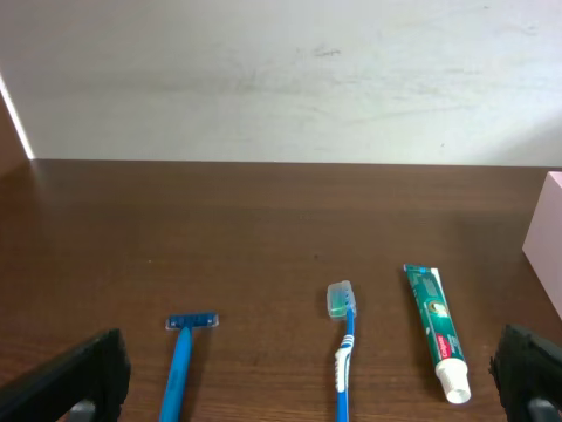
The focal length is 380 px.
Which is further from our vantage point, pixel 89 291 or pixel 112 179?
pixel 112 179

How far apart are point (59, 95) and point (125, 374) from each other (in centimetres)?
67.9

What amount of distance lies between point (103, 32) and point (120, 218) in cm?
29.2

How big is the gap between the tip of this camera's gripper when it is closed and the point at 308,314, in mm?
245

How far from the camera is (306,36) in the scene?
0.538 metres

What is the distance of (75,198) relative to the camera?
56.1 cm

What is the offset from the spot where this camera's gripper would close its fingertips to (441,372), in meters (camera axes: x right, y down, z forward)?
(0.103, 0.077, 0.156)

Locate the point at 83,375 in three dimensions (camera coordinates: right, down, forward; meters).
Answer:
(-0.040, 0.034, 0.081)

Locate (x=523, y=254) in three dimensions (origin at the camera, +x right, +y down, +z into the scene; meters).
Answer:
(0.259, 0.047, 0.382)

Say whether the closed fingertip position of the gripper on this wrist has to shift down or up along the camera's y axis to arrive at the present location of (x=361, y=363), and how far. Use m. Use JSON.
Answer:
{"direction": "down", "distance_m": 0.082}

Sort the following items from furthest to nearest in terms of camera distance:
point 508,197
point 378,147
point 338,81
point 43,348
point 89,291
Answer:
1. point 378,147
2. point 338,81
3. point 508,197
4. point 89,291
5. point 43,348

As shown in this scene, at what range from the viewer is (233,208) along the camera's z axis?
509mm

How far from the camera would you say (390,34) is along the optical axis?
516 millimetres

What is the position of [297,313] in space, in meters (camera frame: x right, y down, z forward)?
(0.016, 0.090, 0.335)

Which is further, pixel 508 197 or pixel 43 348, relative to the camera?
pixel 508 197

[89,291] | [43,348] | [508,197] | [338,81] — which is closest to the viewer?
[43,348]

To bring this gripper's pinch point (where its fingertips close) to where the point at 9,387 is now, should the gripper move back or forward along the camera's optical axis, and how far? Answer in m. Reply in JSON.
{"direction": "back", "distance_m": 0.025}

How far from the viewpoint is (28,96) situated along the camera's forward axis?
66.2cm

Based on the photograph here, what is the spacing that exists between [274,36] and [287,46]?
0.022 meters

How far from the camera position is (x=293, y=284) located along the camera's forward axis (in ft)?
1.210

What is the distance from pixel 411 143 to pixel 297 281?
34.0cm

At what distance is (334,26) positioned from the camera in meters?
0.524

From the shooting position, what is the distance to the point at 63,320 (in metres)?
0.351

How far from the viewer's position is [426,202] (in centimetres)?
49.1

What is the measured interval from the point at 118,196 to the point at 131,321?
0.267 m

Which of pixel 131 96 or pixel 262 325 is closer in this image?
pixel 262 325

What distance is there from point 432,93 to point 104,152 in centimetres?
55.6
